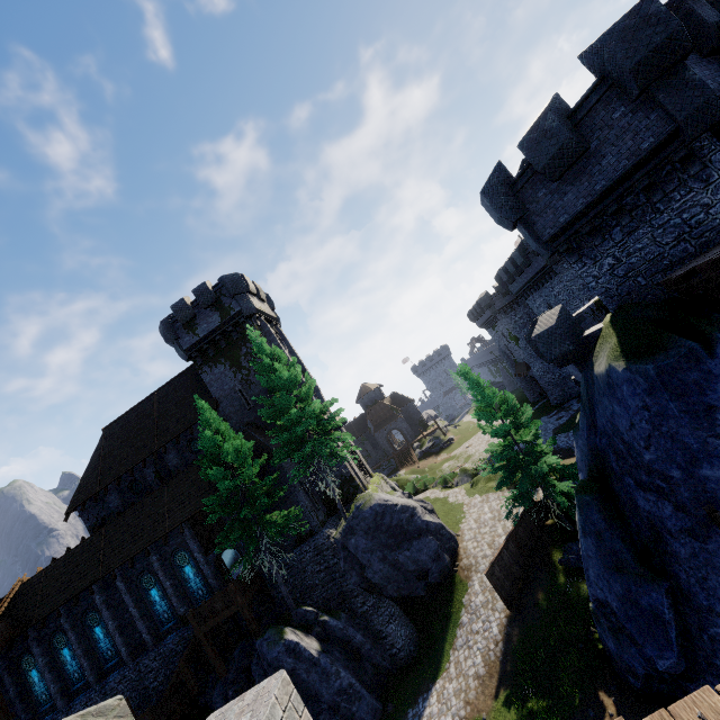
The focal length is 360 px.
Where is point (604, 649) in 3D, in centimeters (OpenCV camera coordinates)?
(951, 1125, 1398)

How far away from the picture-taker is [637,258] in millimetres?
11953

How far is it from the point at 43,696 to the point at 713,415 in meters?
41.9

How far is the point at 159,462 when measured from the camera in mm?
28891

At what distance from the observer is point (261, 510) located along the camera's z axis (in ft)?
73.9

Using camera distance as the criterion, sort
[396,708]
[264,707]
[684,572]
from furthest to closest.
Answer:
1. [396,708]
2. [684,572]
3. [264,707]

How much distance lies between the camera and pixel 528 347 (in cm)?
4728

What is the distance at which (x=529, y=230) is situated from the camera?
1380 cm

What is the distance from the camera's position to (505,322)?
4866cm

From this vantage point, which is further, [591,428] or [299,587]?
[299,587]

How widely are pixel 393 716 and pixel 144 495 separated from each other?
75.2 ft

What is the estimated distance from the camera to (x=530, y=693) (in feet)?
46.7

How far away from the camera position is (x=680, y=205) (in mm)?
10516

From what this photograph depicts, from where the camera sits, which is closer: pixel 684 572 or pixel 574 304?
pixel 684 572

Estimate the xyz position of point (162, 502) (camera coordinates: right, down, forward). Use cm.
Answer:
(-1439, 1037, 2623)

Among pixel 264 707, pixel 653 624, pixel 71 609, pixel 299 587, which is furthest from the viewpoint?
pixel 71 609

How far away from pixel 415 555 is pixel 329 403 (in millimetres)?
10141

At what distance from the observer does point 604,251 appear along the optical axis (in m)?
12.6

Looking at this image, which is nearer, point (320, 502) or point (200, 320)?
point (320, 502)

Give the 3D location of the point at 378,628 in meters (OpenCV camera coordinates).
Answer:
(1.08, 15.58, 20.91)

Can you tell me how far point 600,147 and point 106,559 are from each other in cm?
3595

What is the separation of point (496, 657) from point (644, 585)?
8427 millimetres

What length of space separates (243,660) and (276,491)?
11.1 m
